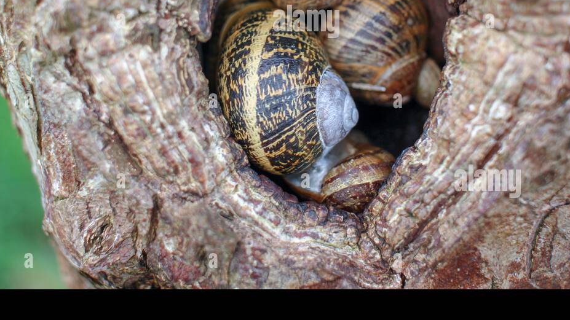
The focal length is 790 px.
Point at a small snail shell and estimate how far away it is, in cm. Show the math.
Location: (281, 94)
Edge pixels: (243, 12), (313, 161)
Apparent size = √((313 − 243)² + (161 − 12)²) = 165 px
Real size ≈ 3.0 cm
Depth = focal length × real size ÷ apparent size = 790 × 3.0 ÷ 165 = 14.4 cm
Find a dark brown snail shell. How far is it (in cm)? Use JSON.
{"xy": [380, 39], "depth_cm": 15.5}
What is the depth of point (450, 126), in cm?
13.3
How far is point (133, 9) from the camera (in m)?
0.130
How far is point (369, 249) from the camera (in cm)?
14.2
